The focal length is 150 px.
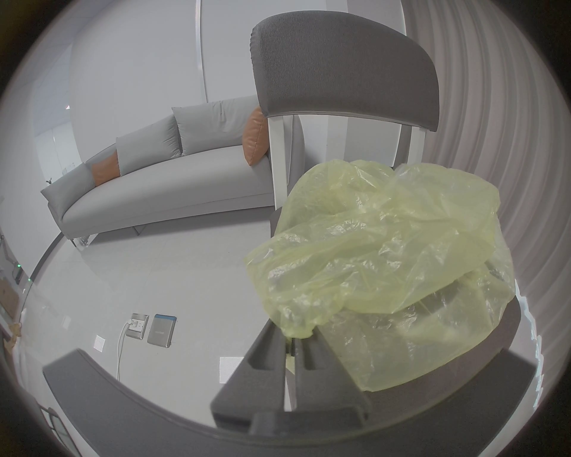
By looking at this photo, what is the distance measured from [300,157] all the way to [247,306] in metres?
0.725

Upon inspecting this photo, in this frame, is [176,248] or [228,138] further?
[228,138]

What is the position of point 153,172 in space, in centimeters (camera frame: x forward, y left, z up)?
(79.7, 89.4, 38.8)

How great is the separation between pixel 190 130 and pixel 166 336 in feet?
4.300

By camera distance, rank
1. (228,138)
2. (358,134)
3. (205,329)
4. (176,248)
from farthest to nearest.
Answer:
(358,134) > (228,138) > (176,248) > (205,329)

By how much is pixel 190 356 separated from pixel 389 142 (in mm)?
2342

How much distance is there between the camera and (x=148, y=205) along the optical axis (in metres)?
0.742

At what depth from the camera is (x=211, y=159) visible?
0.800m

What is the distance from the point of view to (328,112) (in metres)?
0.215

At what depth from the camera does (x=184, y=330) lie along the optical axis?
474 mm

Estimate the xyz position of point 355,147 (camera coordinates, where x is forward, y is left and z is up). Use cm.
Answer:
(143.1, -73.0, 87.6)

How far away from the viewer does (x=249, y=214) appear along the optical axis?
1058 millimetres

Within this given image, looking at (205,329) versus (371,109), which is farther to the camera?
(205,329)

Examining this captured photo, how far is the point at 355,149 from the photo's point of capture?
56.90 inches

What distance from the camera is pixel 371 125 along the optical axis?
4.230 feet

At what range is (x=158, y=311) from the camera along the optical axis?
0.516 metres

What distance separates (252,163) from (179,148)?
0.875 m

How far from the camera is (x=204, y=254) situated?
788mm

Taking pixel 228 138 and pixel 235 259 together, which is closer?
pixel 235 259

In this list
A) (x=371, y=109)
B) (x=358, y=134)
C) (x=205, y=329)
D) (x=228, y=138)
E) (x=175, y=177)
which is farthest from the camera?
(x=358, y=134)

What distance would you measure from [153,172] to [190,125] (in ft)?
1.496

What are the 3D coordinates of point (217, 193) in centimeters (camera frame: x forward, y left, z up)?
(78.3, 37.7, 19.7)

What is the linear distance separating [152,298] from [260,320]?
55.2 centimetres
